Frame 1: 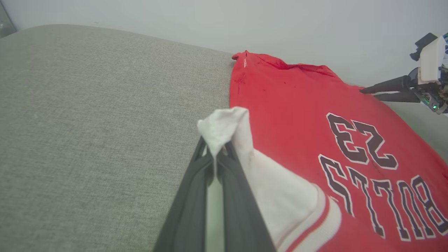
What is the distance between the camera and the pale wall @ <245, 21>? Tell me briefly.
About 48.9 cm.
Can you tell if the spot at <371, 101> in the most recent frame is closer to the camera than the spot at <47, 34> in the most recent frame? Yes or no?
No
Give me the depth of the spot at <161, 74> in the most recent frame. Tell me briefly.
Maybe 25.0 cm.
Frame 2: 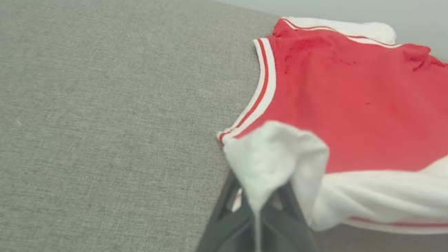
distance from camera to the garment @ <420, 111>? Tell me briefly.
About 28.2 cm.
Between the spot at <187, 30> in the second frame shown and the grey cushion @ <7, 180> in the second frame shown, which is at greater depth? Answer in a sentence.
The spot at <187, 30> in the second frame shown is further.
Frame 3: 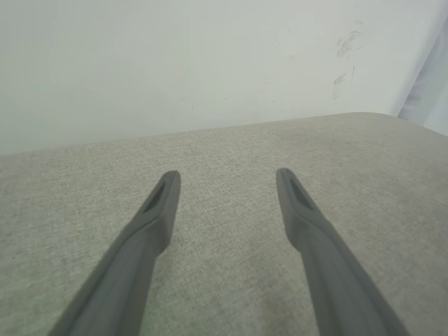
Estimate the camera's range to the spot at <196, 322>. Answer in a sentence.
Its depth is about 10.7 cm.
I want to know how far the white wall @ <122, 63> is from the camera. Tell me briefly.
Estimated at 37.2 cm.
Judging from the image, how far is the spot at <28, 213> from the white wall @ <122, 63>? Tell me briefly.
Straight line: 29.1 cm.
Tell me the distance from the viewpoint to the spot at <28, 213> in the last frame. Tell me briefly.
Roughly 15.2 cm from the viewpoint.
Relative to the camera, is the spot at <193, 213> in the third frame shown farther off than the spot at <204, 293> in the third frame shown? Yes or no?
Yes
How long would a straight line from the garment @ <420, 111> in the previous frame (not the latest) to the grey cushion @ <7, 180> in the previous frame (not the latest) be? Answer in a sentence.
My estimate is 31.0 cm.
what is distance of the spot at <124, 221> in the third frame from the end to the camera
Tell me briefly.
12.0 cm, roughly.
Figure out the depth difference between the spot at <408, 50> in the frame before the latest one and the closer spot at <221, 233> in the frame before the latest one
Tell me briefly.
Looks like 29.1 cm.
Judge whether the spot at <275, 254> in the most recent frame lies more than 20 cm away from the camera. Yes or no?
No
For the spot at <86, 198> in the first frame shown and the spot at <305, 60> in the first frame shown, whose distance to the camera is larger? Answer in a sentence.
That would be the spot at <305, 60> in the first frame shown.
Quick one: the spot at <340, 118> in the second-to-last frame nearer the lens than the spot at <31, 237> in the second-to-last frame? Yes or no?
No
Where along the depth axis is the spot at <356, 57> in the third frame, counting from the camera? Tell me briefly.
About 61.8 cm from the camera.
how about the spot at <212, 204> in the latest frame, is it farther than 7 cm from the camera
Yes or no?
Yes
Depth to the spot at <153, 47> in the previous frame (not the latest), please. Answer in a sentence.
It's about 31.7 cm away.
